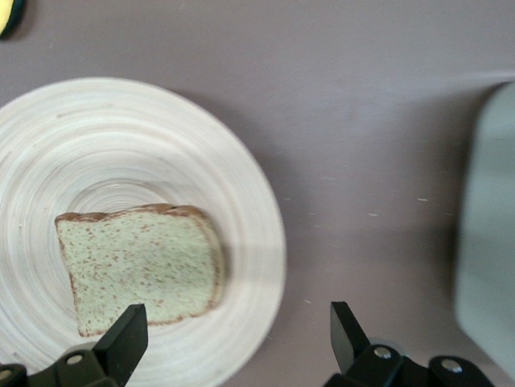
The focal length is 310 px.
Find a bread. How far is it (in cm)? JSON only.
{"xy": [154, 255], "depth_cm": 28.4}
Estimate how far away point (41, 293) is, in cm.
30.3
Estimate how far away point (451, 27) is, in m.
0.266
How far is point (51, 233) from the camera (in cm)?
29.4
